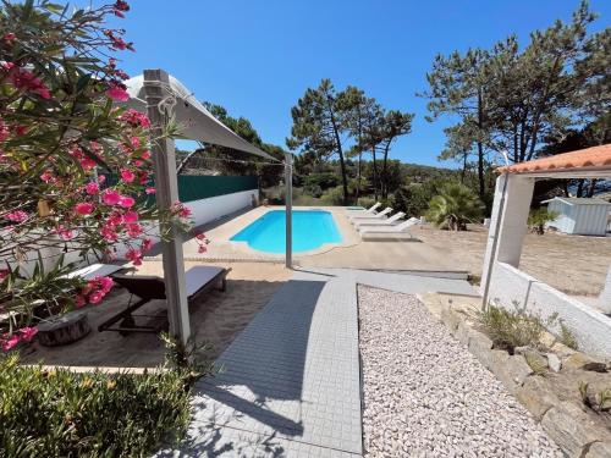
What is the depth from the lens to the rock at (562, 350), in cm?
345.1
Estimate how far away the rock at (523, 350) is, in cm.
325.2
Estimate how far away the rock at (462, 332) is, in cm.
398.0
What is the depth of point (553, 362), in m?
2.963
